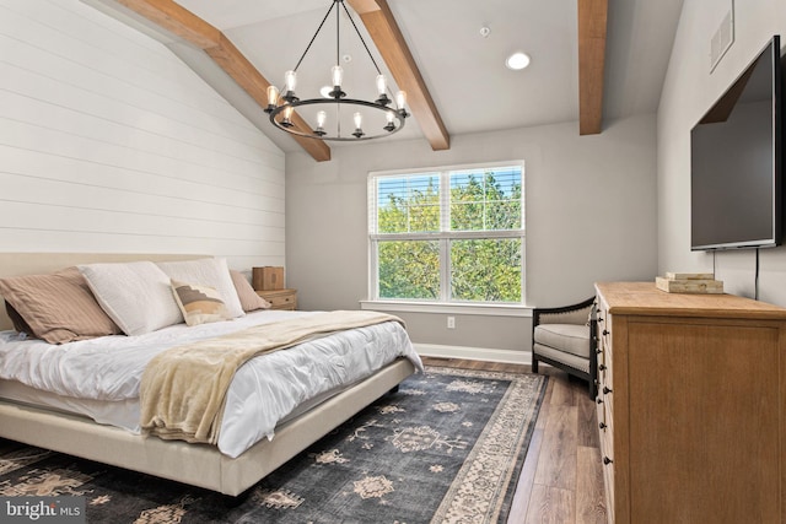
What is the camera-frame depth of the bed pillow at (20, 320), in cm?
277.3
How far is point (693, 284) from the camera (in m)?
1.953
